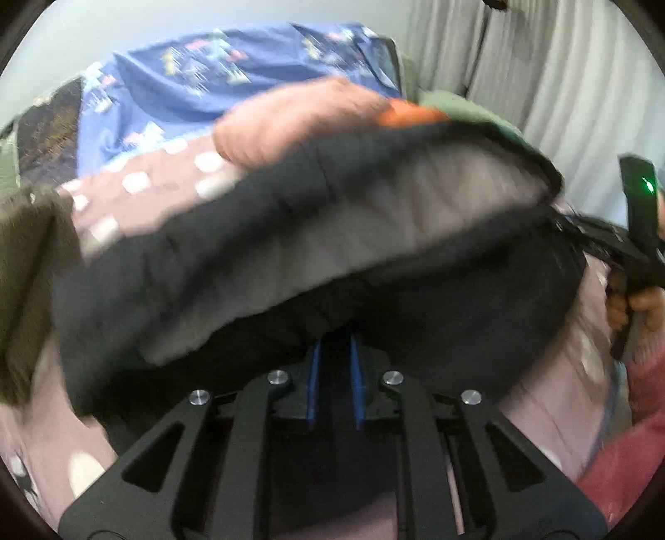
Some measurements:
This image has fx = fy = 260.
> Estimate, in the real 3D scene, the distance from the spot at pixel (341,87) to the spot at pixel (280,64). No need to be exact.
72 cm.
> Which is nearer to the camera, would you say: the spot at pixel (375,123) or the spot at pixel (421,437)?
The spot at pixel (421,437).
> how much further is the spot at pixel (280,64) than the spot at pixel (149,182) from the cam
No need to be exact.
31 cm.
